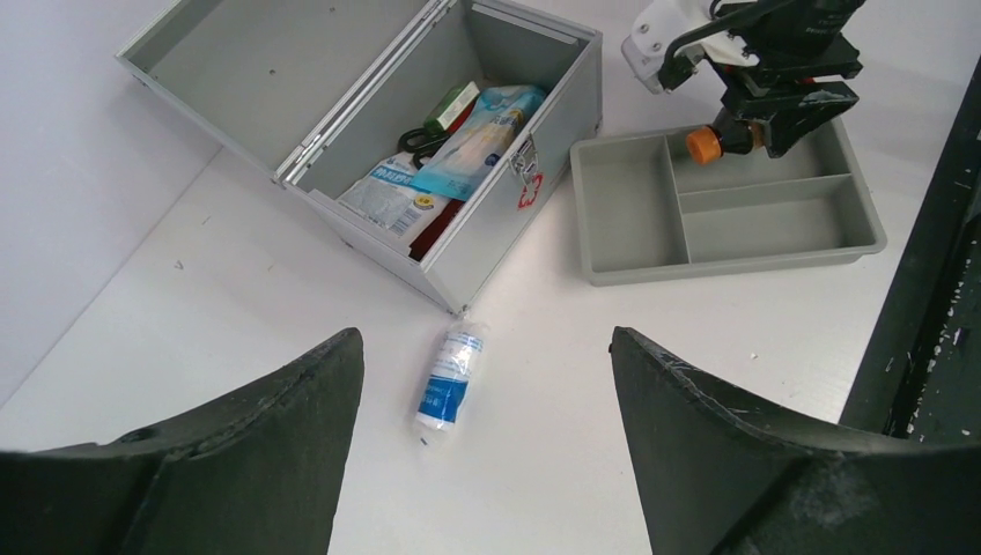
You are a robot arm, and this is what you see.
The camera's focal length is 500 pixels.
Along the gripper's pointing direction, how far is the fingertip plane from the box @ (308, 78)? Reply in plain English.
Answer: Around 35.8 centimeters forward.
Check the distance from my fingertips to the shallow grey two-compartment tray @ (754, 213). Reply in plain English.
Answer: My estimate: 38.7 centimeters.
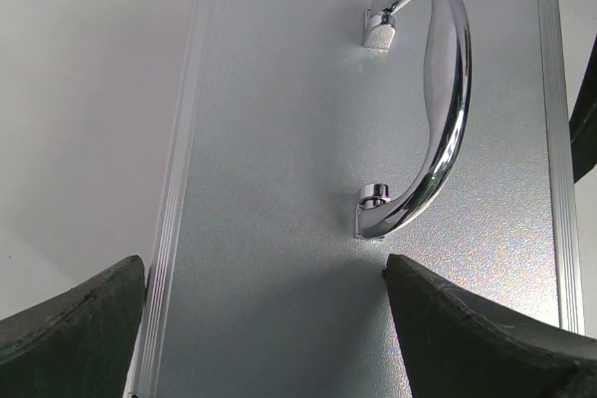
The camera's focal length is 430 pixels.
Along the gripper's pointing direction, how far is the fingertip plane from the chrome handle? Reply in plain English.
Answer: Around 0.9 centimeters forward.
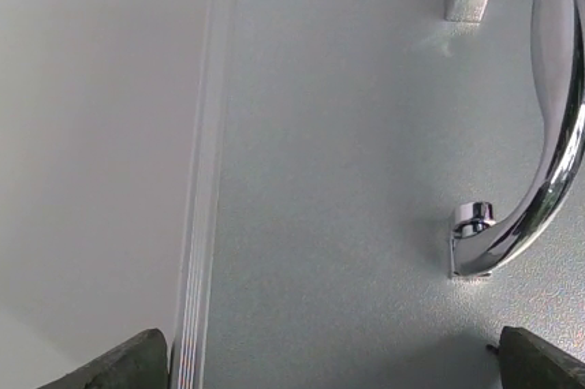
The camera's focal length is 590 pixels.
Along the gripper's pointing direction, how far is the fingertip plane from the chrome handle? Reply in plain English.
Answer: Around 1.3 centimeters forward.
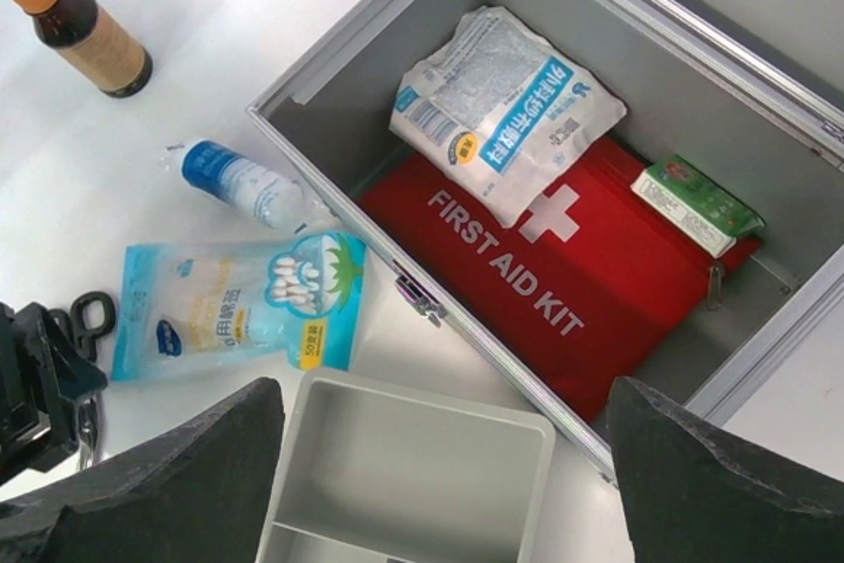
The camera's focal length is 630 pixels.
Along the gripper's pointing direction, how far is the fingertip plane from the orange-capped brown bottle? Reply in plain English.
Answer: Around 32.0 centimeters forward.
